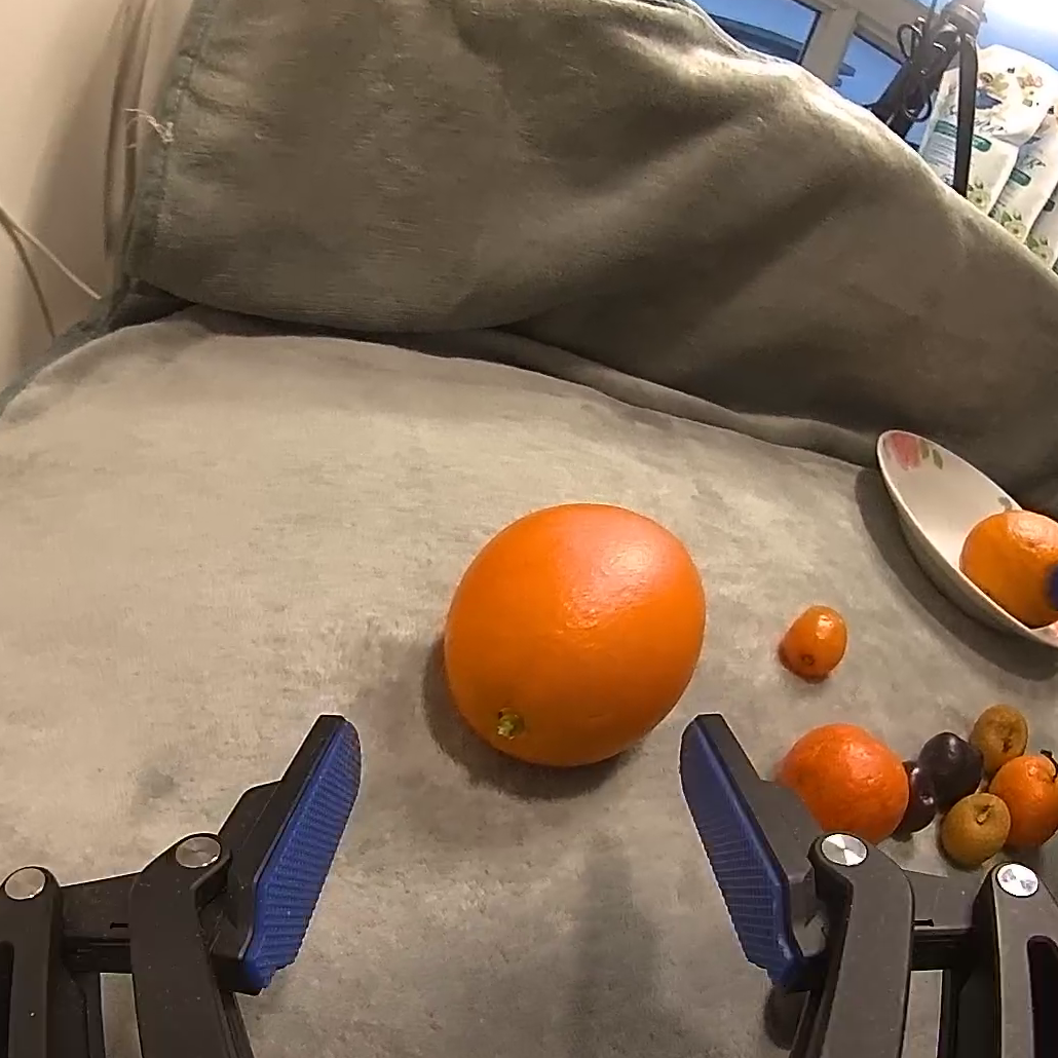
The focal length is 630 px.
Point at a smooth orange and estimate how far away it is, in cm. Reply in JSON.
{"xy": [1009, 554], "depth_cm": 24.0}
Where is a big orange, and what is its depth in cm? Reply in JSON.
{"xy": [575, 624], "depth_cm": 13.6}
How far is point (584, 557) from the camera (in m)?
0.145
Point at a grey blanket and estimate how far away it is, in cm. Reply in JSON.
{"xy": [575, 183], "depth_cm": 25.2}
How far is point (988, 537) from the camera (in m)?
0.251
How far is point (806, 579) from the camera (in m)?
0.254
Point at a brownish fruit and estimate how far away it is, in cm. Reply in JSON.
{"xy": [975, 828], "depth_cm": 15.5}
